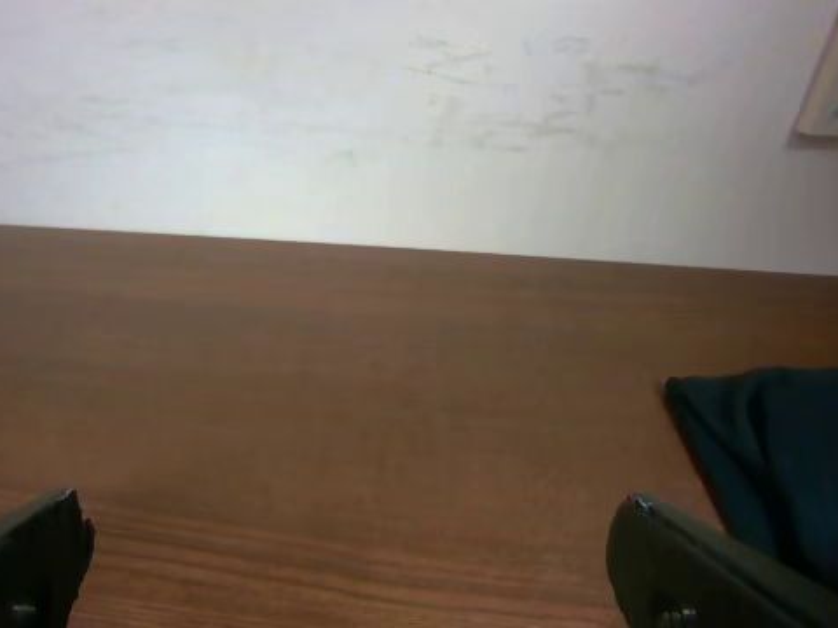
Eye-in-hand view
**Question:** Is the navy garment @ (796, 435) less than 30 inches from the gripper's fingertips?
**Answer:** yes

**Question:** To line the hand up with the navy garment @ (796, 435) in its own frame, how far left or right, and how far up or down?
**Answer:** 10.9 inches to the right and 5.6 inches down

